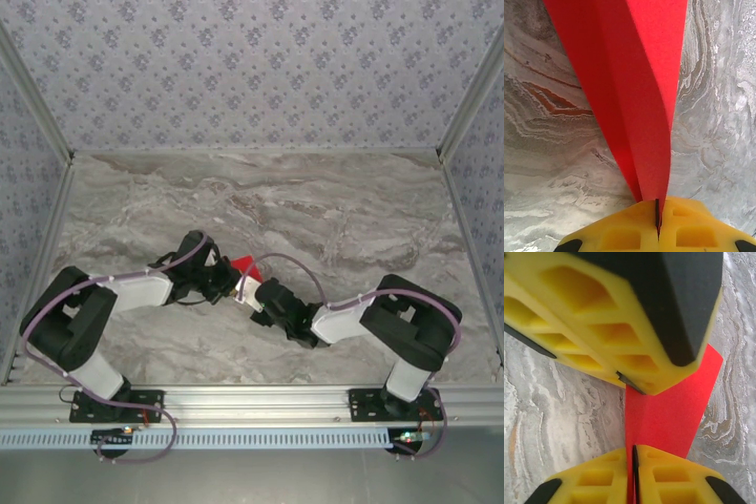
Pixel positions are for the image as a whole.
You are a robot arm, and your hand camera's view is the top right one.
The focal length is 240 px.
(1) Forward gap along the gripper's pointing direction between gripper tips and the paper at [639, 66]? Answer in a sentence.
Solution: Along the tool axis, the paper at [639, 66] sits beyond the tool tip by 0.020m.
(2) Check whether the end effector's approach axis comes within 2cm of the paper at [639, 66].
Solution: No
